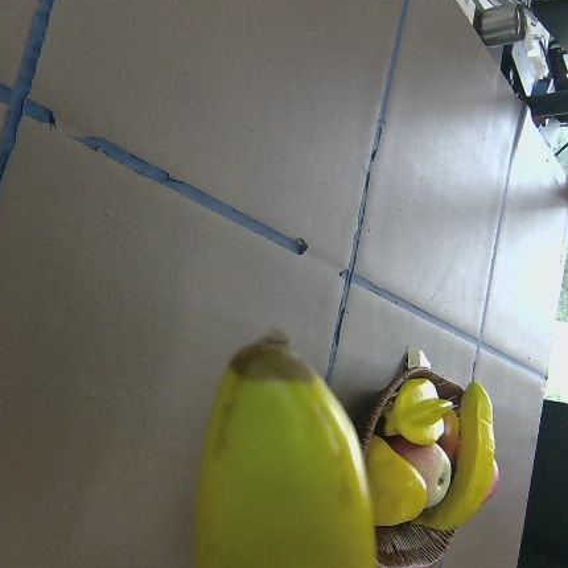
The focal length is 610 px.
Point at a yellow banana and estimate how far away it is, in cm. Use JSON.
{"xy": [466, 494], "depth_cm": 68.5}
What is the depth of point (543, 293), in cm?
116.3
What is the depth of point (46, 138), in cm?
37.7
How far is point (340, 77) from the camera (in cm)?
60.5
